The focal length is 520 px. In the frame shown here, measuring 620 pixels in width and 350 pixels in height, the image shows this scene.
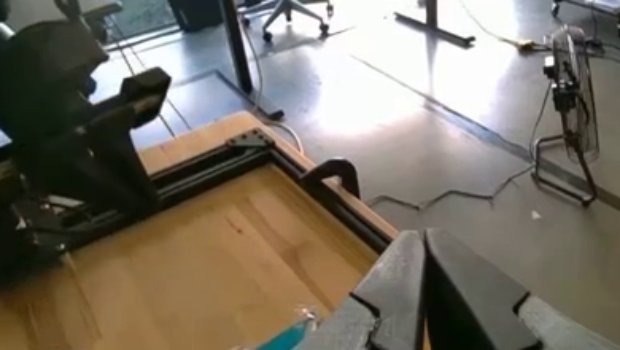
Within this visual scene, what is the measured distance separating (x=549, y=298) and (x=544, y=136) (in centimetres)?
96.1

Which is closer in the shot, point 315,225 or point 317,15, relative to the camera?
point 315,225

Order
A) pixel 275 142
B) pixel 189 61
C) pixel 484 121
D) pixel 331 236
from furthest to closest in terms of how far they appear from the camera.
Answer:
1. pixel 189 61
2. pixel 484 121
3. pixel 275 142
4. pixel 331 236

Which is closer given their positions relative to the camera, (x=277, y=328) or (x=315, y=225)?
(x=277, y=328)

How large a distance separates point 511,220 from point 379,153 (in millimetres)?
691

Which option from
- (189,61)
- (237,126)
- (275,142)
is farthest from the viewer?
(189,61)

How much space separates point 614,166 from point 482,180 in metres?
0.565

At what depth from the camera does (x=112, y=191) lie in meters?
0.394

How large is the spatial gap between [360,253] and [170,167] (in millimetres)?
360

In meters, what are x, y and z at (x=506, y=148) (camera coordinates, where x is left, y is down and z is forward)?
(-0.879, -0.116, 2.210)

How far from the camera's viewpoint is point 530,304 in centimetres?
6.8

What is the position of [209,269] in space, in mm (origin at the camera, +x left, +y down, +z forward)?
(122, 117, 664)

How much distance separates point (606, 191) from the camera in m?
1.879

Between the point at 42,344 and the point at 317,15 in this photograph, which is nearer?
the point at 42,344

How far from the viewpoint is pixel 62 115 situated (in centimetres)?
38.9

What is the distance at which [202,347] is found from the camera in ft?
1.873

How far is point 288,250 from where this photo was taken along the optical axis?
671 mm

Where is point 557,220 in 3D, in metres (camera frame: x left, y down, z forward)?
(-0.908, 0.169, 1.794)

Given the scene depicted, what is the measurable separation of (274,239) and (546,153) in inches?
70.75

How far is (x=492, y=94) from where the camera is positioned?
2.603m

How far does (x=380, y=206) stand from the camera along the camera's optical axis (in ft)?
6.623

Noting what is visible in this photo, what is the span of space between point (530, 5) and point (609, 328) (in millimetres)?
2777

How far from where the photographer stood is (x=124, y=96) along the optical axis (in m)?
0.430
